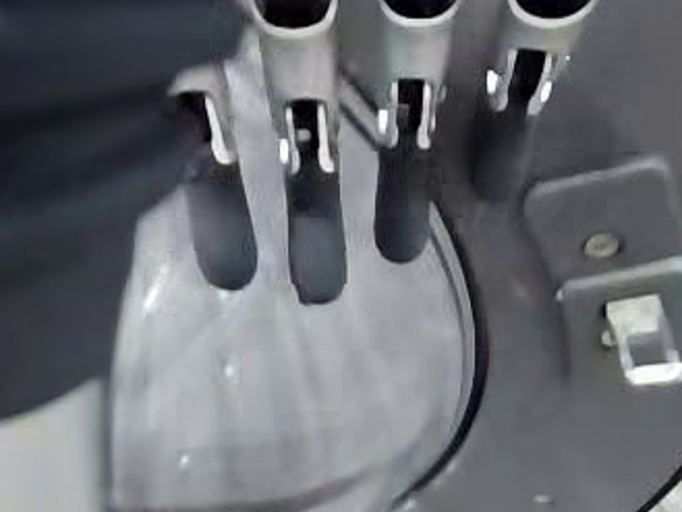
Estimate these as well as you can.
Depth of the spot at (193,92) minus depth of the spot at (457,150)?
-5.8 centimetres
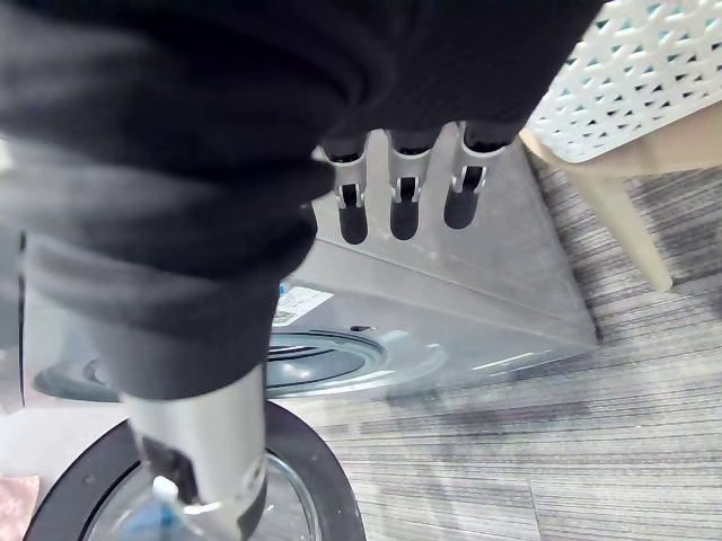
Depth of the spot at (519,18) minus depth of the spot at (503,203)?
-39.0 centimetres
